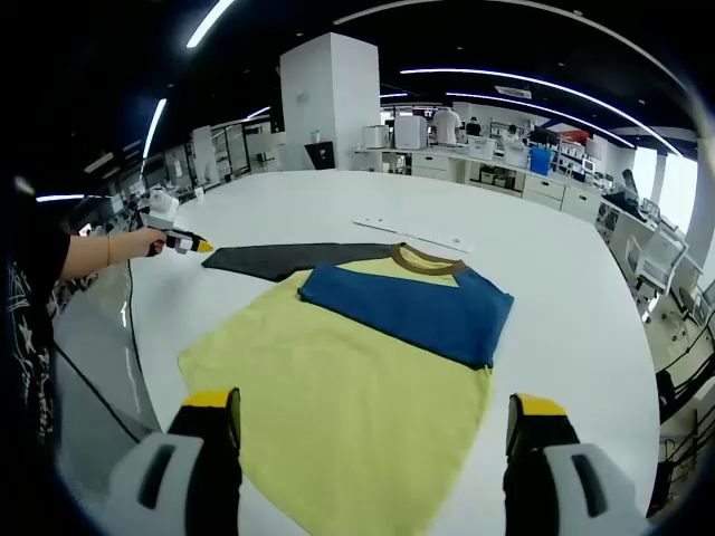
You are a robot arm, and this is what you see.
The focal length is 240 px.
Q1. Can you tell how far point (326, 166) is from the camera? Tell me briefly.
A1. It's about 224.9 centimeters away.

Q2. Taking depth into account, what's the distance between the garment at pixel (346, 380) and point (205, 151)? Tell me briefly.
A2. approx 660.4 centimeters

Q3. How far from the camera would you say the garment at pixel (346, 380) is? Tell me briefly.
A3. Looks like 23.9 centimeters.

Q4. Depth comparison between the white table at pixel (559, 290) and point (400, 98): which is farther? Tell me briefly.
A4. It's point (400, 98).

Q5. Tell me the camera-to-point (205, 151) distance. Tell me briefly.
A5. That's 410.5 centimeters.

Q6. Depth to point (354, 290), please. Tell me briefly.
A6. About 35.1 centimeters from the camera.

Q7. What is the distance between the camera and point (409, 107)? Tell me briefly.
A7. Point (409, 107) sits about 468.8 centimeters away.

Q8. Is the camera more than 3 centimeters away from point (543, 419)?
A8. yes

